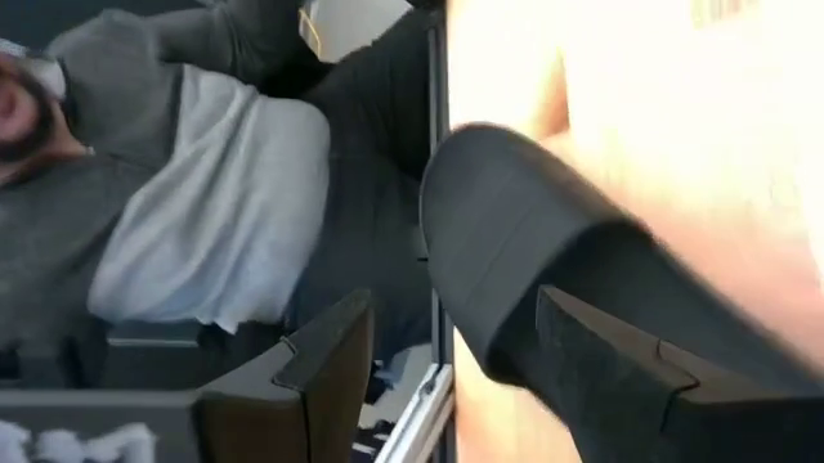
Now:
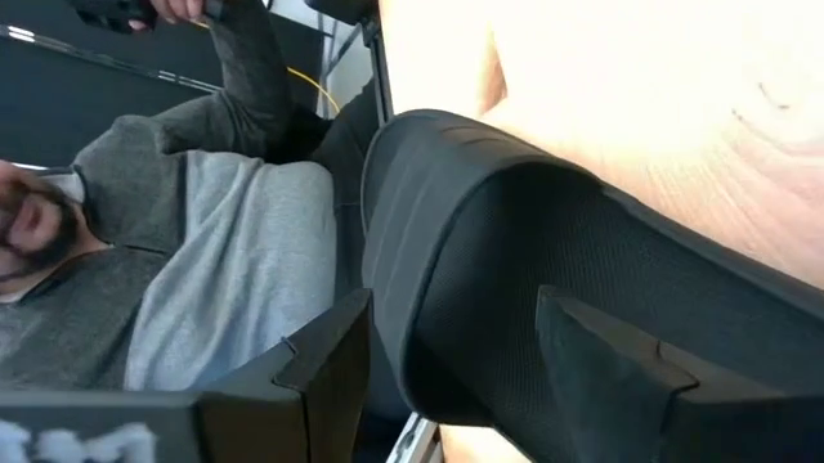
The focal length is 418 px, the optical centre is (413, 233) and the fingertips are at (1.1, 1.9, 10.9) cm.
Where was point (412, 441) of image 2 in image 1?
[432, 390]
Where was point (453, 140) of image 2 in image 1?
[547, 178]
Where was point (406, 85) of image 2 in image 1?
[466, 90]
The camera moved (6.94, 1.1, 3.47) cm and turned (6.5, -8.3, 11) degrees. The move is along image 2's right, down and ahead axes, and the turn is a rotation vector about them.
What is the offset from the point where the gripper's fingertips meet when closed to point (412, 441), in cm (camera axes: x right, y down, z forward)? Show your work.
Match in image 1: (432, 390)
Lens distortion: small
Without the rotation = (432, 390) rotated by (-6.5, 8.3, -11) degrees = (533, 438)
Shift in x = 533 - 412 = 121 px
Pixels from centre = 533 - 413 = 120 px
Depth = (focal length × move right - pixels from centre × move ahead) / shift = (418 × 6.94 - 120 × 3.47) / 121 = (2900.92 - 416.4) / 121 = 2484.52 / 121 = 20.5 cm
Right of the camera = (x - centre x) × depth / focal length = (412 - 413) × 20.5 / 418 = 0.0 cm
Down from the camera = (y - centre y) × depth / focal length = (441 - 233) × 20.5 / 418 = 10.2 cm
Offset = (right, down, depth) - fingertips = (0.0, 10.2, 20.5) - (1.1, 1.9, 10.9) = (-1.1, 8.3, 9.6) cm
Between the fingers? no
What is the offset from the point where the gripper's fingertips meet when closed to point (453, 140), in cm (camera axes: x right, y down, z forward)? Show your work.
Match in image 1: (547, 178)
Lens distortion: small
Without the rotation = (547, 178) rotated by (-6.5, 8.3, -11) degrees = (606, 192)
Shift in x = 606 - 453 = 153 px
Pixels from centre = 606 - 413 = 193 px
Depth = (focal length × move right - pixels from centre × move ahead) / shift = (418 × 6.94 - 193 × 3.47) / 153 = (2900.92 - 669.71) / 153 = 2231.21 / 153 = 14.6 cm
Right of the camera = (x - centre x) × depth / focal length = (453 - 413) × 14.6 / 418 = 1.4 cm
Down from the camera = (y - centre y) × depth / focal length = (140 - 233) × 14.6 / 418 = -3.2 cm
Offset = (right, down, depth) - fingertips = (1.4, -3.2, 14.6) - (1.1, 1.9, 10.9) = (0.3, -5.1, 3.7) cm
Between the fingers? no
